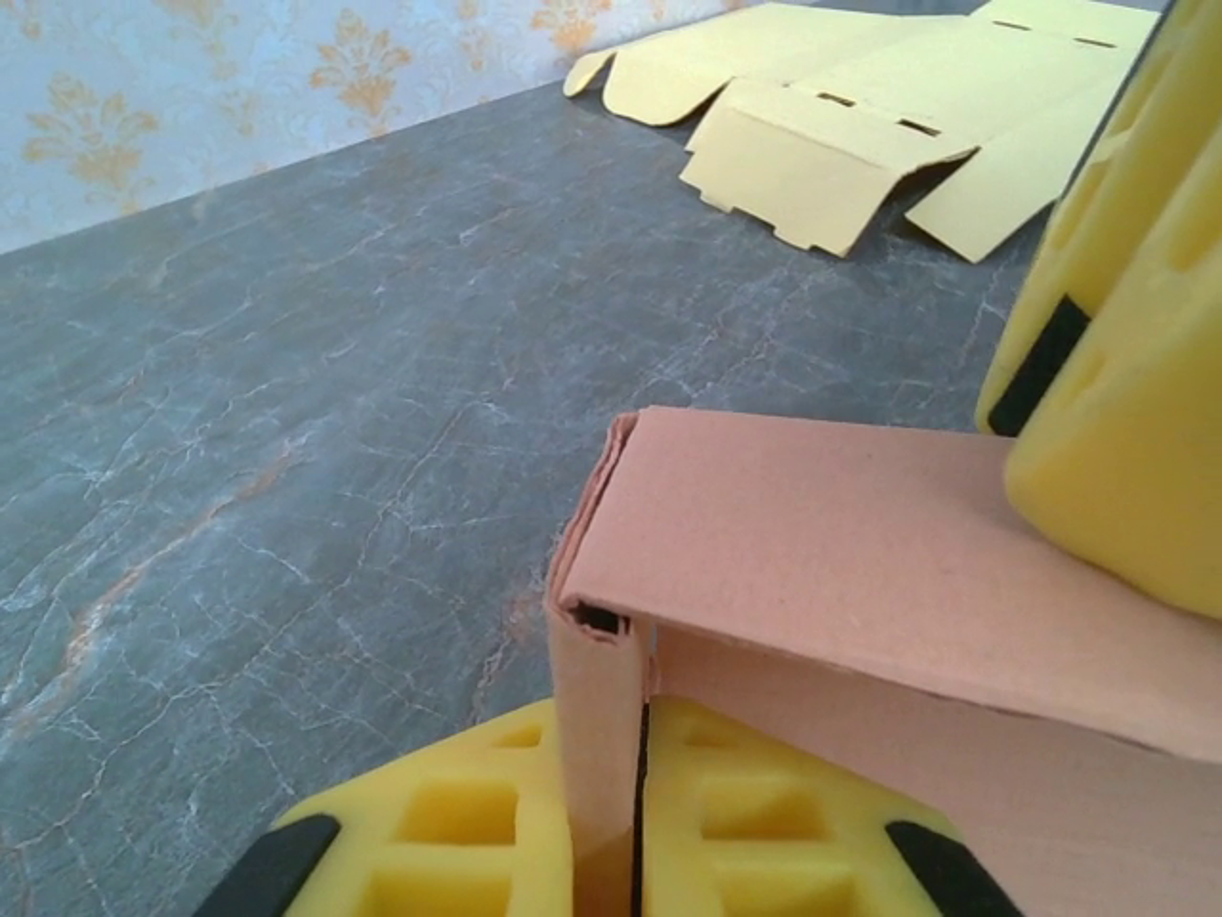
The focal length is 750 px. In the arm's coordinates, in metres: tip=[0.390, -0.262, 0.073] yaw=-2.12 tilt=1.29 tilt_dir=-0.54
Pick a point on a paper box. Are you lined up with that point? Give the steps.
Paper box: at (837, 583)
Where the gripper would land if lowered straight down: (611, 738)
Error right in the picture ≈ 0.020 m
Error up in the picture ≈ -0.008 m (measured parallel to the ground, though from here the point appears above the landing spot)
Picture right, in the arm's axes = (cos(yaw), sin(yaw)) = (cos(-2.12), sin(-2.12)) = (-0.522, -0.853)
Picture up, in the arm's axes = (-sin(yaw), cos(yaw)) = (0.853, -0.522)
Move = error right × picture right + error up × picture up = 0.020 × (-0.522, -0.853) + (-0.008) × (0.853, -0.522) = (-0.017, -0.013) m
Target = tip + move = (0.390, -0.262) + (-0.017, -0.013) = (0.373, -0.275) m
Length of the move = √((-0.017)² + (-0.013)²) = 0.021 m
Lined up (within 0.02 m)? 0.021 ≥ 0.02, so no
